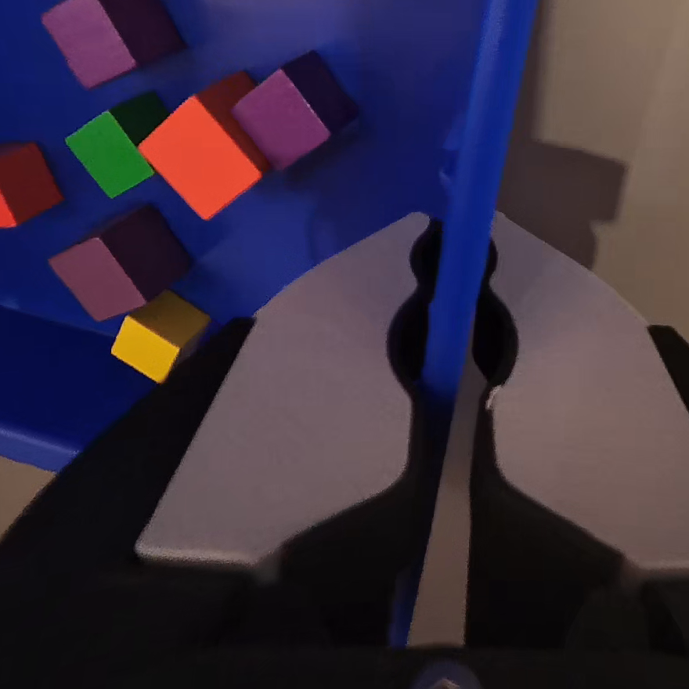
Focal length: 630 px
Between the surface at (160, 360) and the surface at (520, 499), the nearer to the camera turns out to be the surface at (520, 499).
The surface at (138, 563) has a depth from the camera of 70 mm.
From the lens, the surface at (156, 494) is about 76 mm away.
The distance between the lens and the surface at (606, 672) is 52 mm.
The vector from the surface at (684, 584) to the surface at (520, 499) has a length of 18 mm.
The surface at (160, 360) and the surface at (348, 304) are 131 mm apart.
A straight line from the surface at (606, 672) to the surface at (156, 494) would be 49 mm long.
